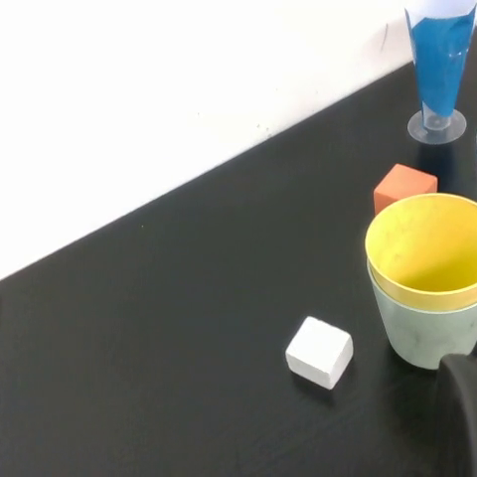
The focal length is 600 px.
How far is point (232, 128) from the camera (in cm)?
61.9
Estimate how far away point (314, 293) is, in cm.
49.4
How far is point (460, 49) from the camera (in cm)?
51.4
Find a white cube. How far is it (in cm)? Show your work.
Pixel: (320, 352)
Edges: (293, 339), (346, 365)
Size in the image = √((346 - 293)² + (365 - 339)²) = 59 px
Physical size ≈ 4.1 cm
Depth = focal length × physical size / size in the image = 600 × 4.1 / 59 = 41.7 cm
